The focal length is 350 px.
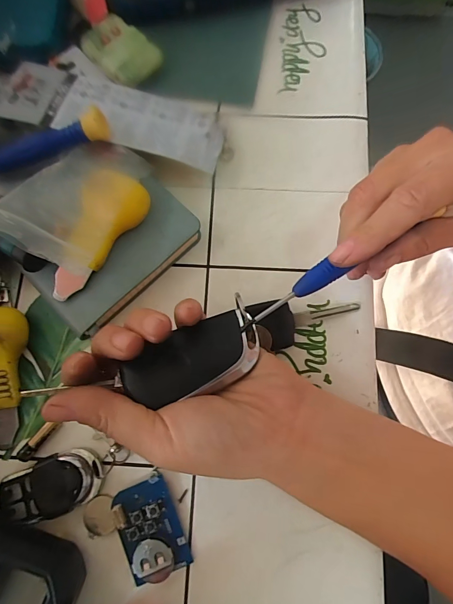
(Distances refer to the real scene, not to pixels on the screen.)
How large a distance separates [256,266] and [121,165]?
10.2 cm

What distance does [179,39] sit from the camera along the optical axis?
0.26 meters

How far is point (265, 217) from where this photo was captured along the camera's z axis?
0.758ft

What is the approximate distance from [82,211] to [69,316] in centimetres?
6.1

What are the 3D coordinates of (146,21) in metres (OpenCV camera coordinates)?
(-0.059, -0.206, 0.256)

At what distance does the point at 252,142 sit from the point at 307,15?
117mm

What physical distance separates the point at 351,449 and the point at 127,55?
0.917 feet

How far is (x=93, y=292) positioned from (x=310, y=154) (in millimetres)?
171

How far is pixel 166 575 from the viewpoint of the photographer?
18.5 cm

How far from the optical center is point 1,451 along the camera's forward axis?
202 mm

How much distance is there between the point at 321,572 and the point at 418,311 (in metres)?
0.22

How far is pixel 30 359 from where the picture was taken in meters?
0.21

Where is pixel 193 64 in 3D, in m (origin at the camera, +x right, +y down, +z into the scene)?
(-0.025, -0.185, 0.271)

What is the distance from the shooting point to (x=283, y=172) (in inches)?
9.38

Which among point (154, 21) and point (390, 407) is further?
point (390, 407)

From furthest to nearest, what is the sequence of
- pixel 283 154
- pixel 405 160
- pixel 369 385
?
pixel 283 154
pixel 369 385
pixel 405 160

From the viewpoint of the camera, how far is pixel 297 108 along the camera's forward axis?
24.7 cm

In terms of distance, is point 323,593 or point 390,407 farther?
point 390,407

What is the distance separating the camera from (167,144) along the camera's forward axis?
22.0 centimetres

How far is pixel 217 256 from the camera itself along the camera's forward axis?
22.6cm

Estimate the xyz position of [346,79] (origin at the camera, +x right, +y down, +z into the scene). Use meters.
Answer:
(0.086, -0.159, 0.250)

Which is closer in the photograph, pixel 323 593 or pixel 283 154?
pixel 323 593

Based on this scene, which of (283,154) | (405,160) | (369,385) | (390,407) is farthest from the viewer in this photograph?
(390,407)
